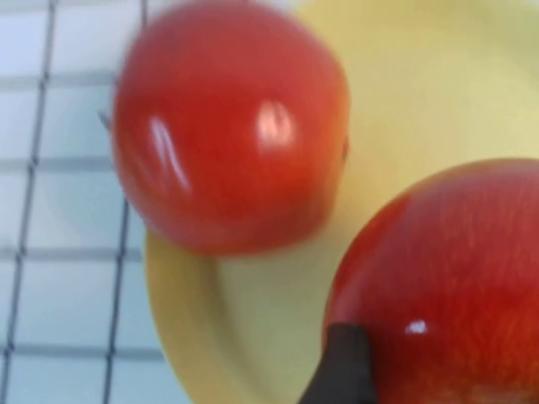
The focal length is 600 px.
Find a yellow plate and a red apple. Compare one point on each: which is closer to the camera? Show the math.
Yellow plate: at (459, 81), depth ≈ 23.7 cm
Red apple: at (232, 101), depth ≈ 17.0 cm
Depths: 17.0 < 23.7
Closer to the camera: red apple
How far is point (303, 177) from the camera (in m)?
0.18
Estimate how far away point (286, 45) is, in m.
0.18
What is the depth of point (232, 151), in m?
0.17
